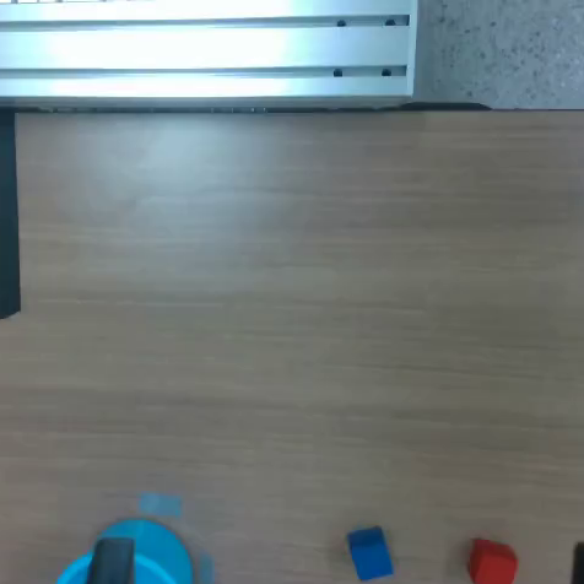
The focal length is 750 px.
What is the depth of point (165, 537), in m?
0.566
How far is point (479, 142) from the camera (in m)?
0.520
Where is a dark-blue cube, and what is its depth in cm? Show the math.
Pixel: (371, 555)
Endpoints: (352, 559), (386, 549)
Size in pixels = √((386 - 352)² + (559 - 549)²) = 35 px
Real size ≈ 2.5 cm
Distance = focal length × real size / size in pixels = 750 × 2.5 / 35 = 53.6 cm
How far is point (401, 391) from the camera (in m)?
0.549
